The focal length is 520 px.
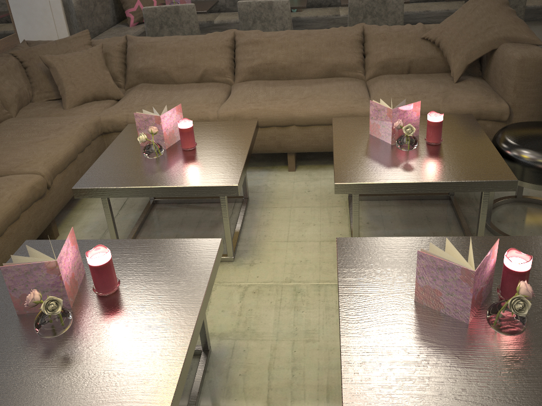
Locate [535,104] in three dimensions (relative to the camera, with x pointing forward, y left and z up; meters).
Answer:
(2.56, -1.33, 0.49)

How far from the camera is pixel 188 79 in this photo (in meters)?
3.14

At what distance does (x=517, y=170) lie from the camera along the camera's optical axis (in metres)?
2.05

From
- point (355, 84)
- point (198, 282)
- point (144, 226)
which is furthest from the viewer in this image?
point (355, 84)

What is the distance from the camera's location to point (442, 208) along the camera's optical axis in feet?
8.19

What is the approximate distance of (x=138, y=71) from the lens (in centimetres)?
315

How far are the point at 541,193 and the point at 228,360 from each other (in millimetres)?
1741

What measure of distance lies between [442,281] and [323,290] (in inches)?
32.2

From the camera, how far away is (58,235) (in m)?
2.53

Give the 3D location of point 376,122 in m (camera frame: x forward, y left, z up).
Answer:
(2.23, -0.45, 0.35)

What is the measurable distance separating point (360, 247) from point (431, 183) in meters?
0.49

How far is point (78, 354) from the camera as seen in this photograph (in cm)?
130

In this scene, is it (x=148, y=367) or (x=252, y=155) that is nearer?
(x=148, y=367)

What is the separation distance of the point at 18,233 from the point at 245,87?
1.48 meters

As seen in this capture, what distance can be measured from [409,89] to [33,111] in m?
2.09

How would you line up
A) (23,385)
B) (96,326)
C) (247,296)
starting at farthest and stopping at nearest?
(247,296)
(96,326)
(23,385)

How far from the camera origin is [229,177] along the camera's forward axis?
2.03 m

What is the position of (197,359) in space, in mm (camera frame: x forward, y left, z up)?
(1810, 247, -521)

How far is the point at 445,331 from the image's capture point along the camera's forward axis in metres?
1.27

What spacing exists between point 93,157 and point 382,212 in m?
1.52

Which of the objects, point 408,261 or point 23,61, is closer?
point 408,261

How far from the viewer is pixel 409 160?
205cm
